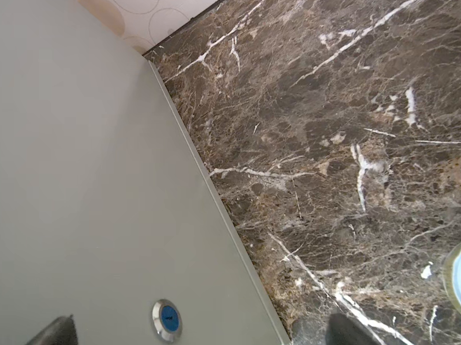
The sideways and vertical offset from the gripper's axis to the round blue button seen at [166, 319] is 2 cm to the left and 7 cm down.
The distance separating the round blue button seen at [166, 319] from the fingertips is 9 cm.
